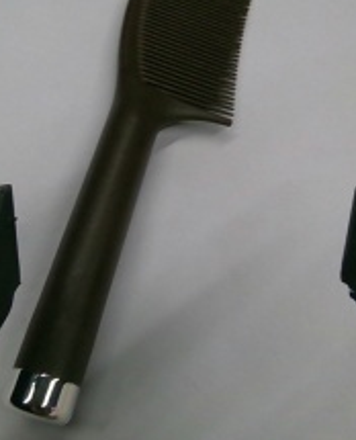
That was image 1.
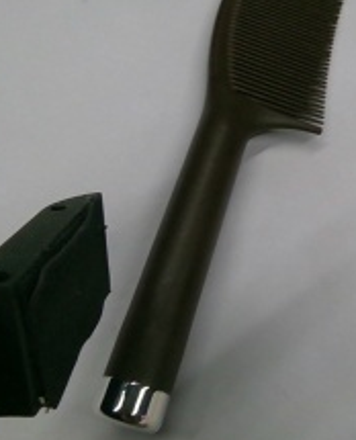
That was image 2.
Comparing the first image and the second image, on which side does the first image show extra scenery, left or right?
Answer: right
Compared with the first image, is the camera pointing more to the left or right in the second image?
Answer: left
